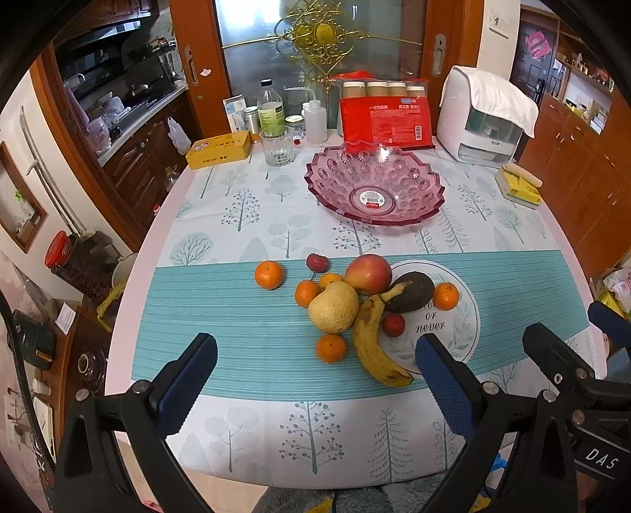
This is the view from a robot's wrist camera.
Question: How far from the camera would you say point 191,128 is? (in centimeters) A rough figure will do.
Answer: 168 cm.

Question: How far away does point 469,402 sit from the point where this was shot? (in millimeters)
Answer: Depth: 60 mm.

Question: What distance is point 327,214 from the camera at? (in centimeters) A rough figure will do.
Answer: 47 cm.

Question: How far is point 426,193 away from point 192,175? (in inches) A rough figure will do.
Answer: Estimated: 24 in.

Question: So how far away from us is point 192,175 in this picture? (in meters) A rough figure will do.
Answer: I'd say 0.59 m.

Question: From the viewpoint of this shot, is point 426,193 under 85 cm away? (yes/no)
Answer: yes

